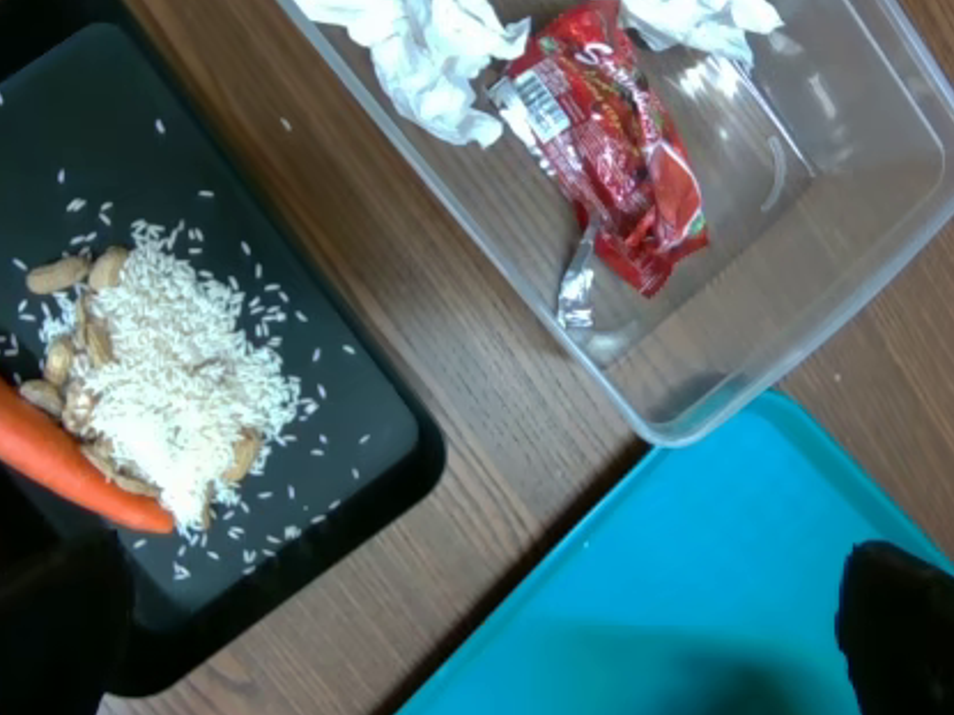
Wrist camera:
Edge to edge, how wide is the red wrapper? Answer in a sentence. The true width of the red wrapper is 61 mm.
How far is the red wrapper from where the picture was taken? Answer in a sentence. The range from the camera to the red wrapper is 347 mm.
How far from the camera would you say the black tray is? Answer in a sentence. The estimated depth of the black tray from the camera is 330 mm.
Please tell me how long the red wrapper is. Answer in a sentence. Along its longest axis, the red wrapper measures 122 mm.
